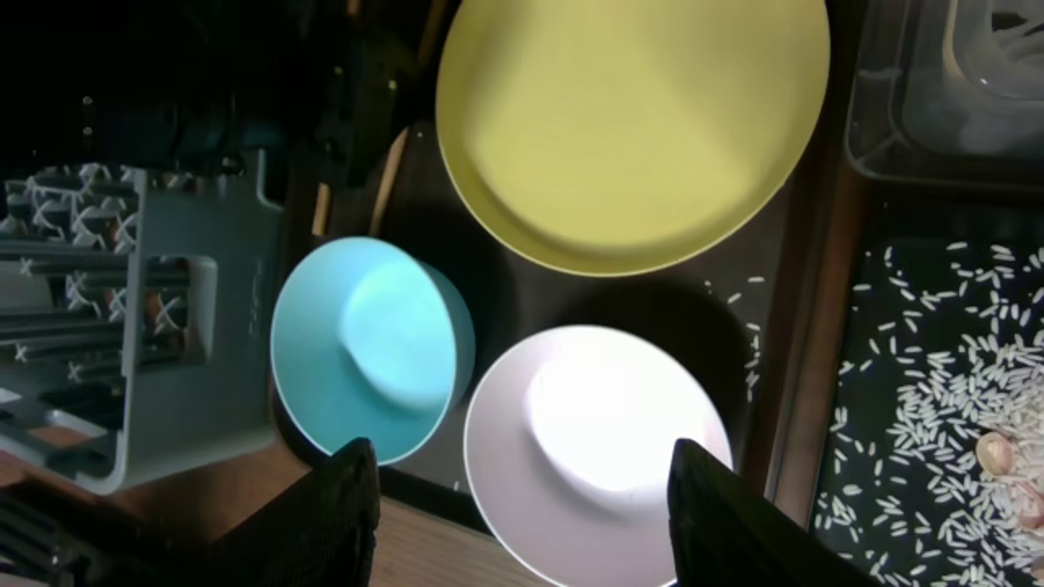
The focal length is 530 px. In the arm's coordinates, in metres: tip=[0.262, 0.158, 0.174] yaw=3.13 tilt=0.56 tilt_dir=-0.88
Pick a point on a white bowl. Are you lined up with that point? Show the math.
White bowl: at (589, 401)
Spot straight below the gripper: (652, 364)
Error right in the image ≈ -0.034 m
Error up in the image ≈ -0.023 m
Image right, in the arm's axes = (cos(yaw), sin(yaw)) = (cos(3.13), sin(3.13)) = (-1.000, 0.012)
Image up, in the arm's axes = (-sin(yaw), cos(yaw)) = (-0.012, -1.000)
Move = error right × image right + error up × image up = -0.034 × (-1.000, 0.012) + (-0.023) × (-0.012, -1.000) = (0.034, 0.023) m
New position = tip + move = (0.262, 0.158) + (0.034, 0.023) = (0.296, 0.181) m
Distance to move = √(0.034² + 0.023²) = 0.041 m
Lined up (within 0.02 m)? 0.041 ≥ 0.02, so no
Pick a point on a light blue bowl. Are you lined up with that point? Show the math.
Light blue bowl: at (371, 325)
Spot straight below the gripper: (652, 364)
Error right in the image ≈ -0.173 m
Error up in the image ≈ 0.011 m
Image right, in the arm's axes = (cos(yaw), sin(yaw)) = (cos(3.13), sin(3.13)) = (-1.000, 0.012)
Image up, in the arm's axes = (-sin(yaw), cos(yaw)) = (-0.012, -1.000)
Move = error right × image right + error up × image up = -0.173 × (-1.000, 0.012) + 0.011 × (-0.012, -1.000) = (0.173, -0.013) m
New position = tip + move = (0.262, 0.158) + (0.173, -0.013) = (0.435, 0.145) m
Distance to move = √(0.173² + (-0.013)²) = 0.173 m
Lined up (within 0.02 m)? 0.173 ≥ 0.02, so no
